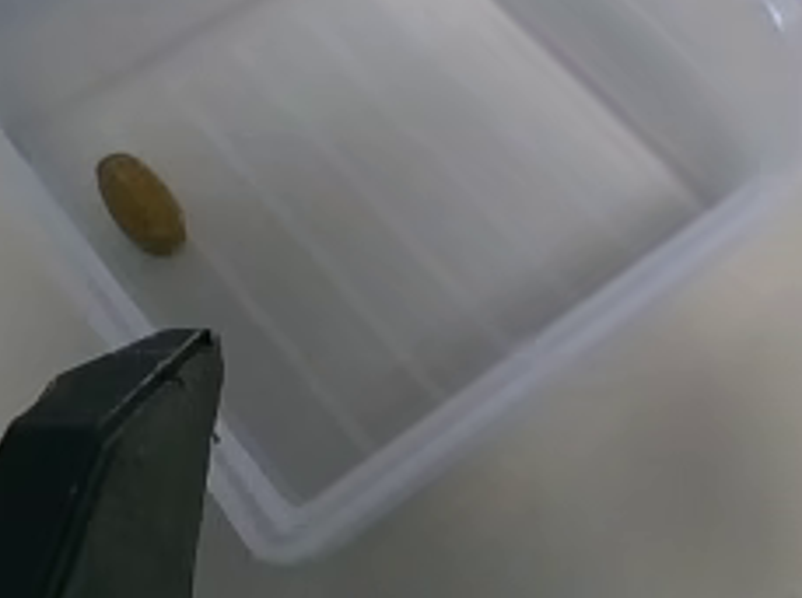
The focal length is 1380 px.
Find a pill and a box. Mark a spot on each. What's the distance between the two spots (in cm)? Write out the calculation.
Pill: at (145, 201), depth: about 22.7 cm
Box: at (418, 155), depth: about 24.3 cm
Gap in the image plane: about 4.5 cm
Depth gap = 24.3 - 22.7 = 1.6 cm
Straight-line distance = sqrt(gap in the image plane^2 + depth gap^2) = sqrt(4.5^2 + 1.6^2) = 4.8 cm
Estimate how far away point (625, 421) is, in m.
0.216
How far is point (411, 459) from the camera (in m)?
0.207
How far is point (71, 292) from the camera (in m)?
0.226
